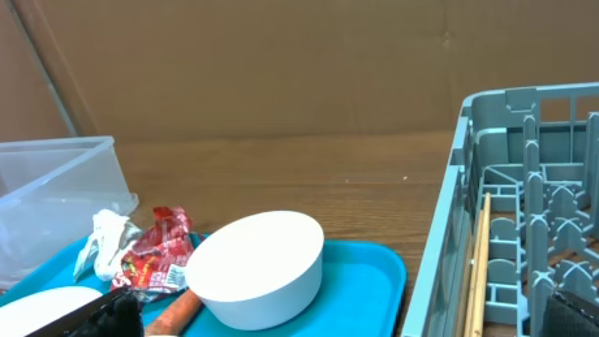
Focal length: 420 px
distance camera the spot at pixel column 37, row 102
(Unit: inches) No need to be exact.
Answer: around 40 in
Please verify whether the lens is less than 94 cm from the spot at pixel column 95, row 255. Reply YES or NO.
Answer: YES
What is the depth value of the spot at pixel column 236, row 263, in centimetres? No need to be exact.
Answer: around 40 cm
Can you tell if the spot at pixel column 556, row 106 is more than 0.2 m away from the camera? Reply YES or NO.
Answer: YES
